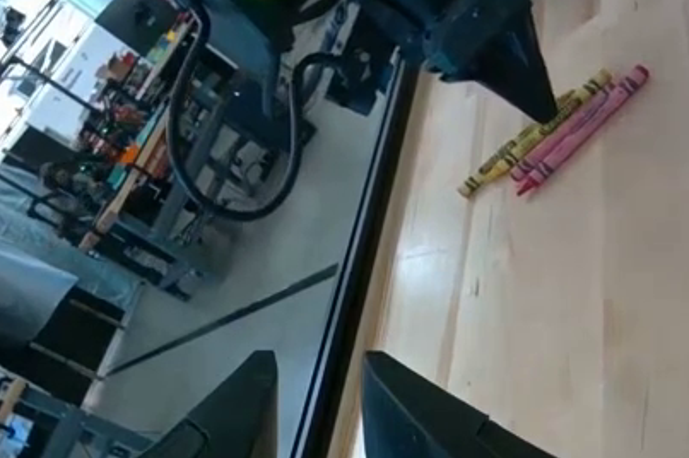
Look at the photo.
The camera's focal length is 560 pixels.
**Which way could the yellow crayon located at column 518, row 147 slide in the image and risk hitting the pink crayon located at column 636, row 79, left or right?**
Right

**With a barrier placed midway between the pink crayon located at column 636, row 79 and the yellow crayon located at column 518, row 147, which side of it in the image, right or left, would the arm reach to grab the yellow crayon located at column 518, row 147?**
Left

